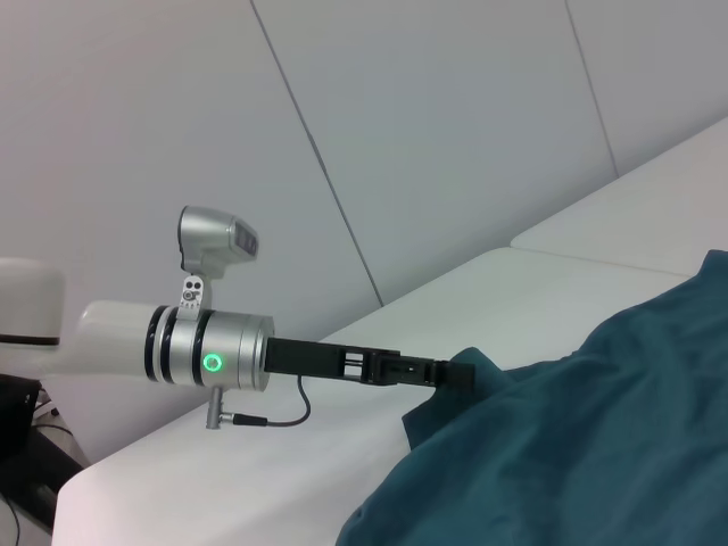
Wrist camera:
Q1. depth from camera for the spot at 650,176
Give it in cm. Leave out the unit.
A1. 90.4

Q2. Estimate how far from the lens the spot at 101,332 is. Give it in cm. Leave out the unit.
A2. 44.6

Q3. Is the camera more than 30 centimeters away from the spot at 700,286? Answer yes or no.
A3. Yes

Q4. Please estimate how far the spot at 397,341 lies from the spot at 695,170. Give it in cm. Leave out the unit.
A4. 43.5

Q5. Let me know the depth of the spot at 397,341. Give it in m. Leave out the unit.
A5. 0.747

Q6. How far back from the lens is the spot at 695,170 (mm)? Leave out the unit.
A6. 855

